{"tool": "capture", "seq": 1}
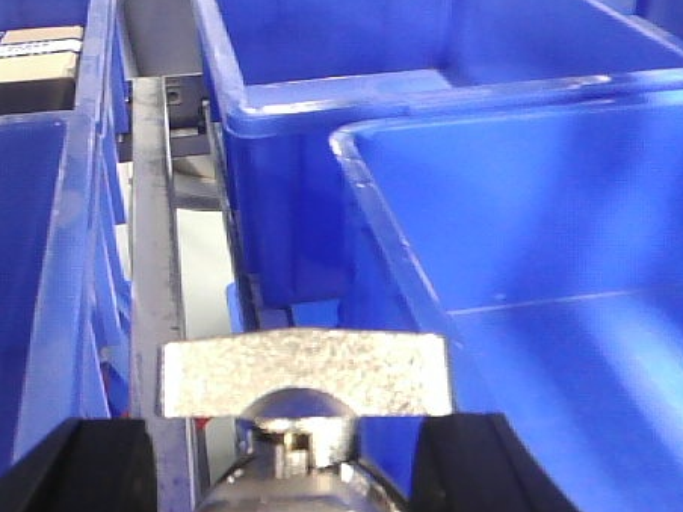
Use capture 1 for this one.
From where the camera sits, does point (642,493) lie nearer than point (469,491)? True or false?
false
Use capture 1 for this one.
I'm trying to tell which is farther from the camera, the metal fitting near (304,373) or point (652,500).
point (652,500)
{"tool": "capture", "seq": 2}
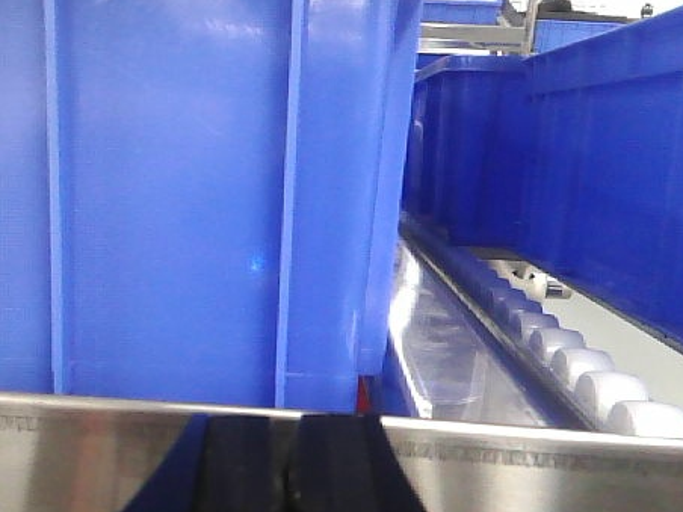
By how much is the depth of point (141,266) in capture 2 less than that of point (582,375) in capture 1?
11.1 inches
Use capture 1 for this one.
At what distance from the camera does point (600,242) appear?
21.9 inches
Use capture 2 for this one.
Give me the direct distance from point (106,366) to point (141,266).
1.4 inches
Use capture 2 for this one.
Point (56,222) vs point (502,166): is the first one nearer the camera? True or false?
true
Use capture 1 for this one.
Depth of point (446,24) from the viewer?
36.8 inches
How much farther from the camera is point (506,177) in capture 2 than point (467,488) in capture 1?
23.0 inches
